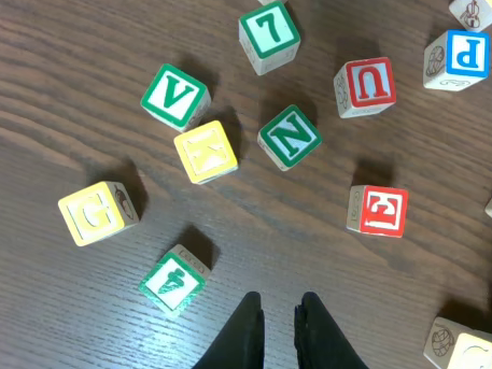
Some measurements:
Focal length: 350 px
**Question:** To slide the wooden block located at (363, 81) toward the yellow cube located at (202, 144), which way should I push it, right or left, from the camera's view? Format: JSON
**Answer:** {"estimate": "left"}

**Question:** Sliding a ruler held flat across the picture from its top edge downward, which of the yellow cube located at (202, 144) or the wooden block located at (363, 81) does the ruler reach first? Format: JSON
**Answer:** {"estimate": "the wooden block"}

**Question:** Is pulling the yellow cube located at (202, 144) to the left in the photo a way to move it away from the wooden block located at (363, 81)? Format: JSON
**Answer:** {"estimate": "yes"}

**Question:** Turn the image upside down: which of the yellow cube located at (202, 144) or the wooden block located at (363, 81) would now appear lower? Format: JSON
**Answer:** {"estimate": "the wooden block"}

